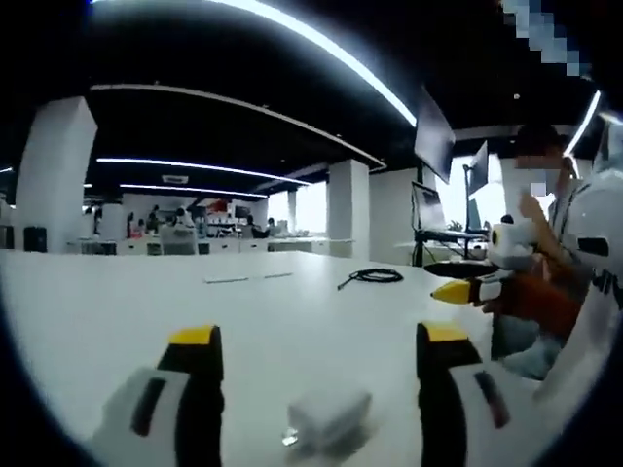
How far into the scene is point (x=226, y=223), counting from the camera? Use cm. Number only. 544.5
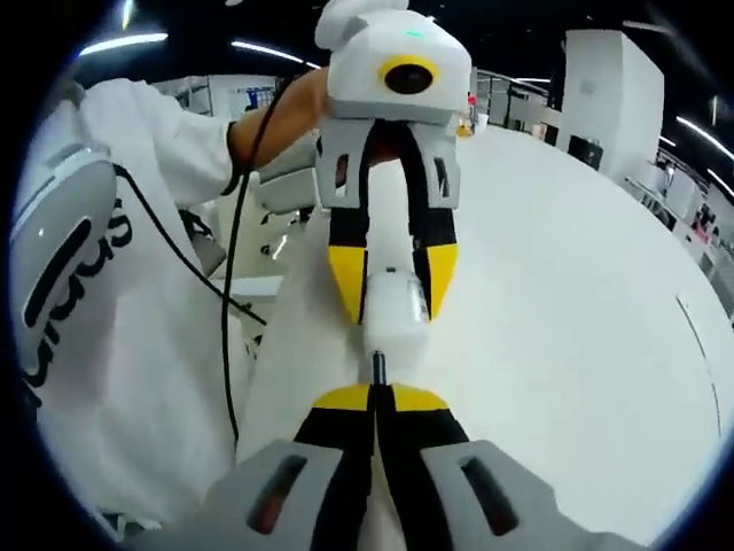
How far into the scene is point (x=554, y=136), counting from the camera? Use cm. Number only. 225.6
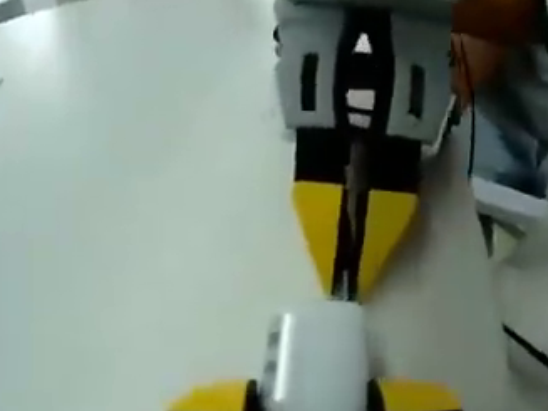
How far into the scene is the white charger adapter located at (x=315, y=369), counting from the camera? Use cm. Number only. 10.2
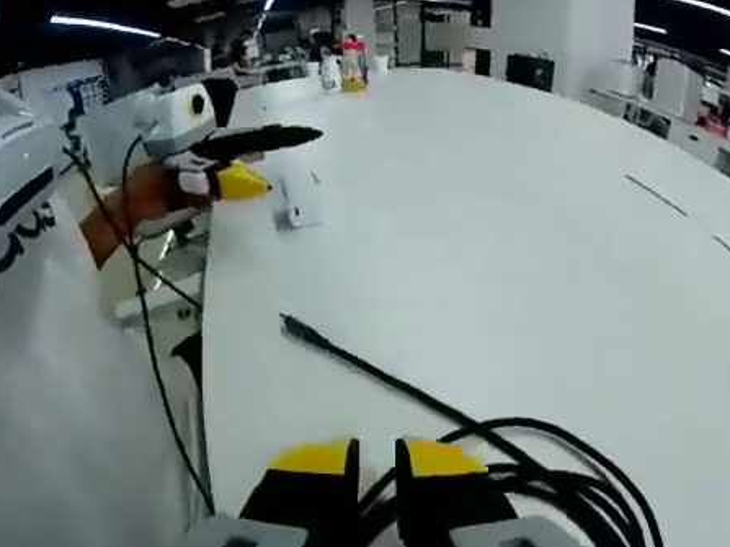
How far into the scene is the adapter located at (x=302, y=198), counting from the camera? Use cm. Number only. 29.2
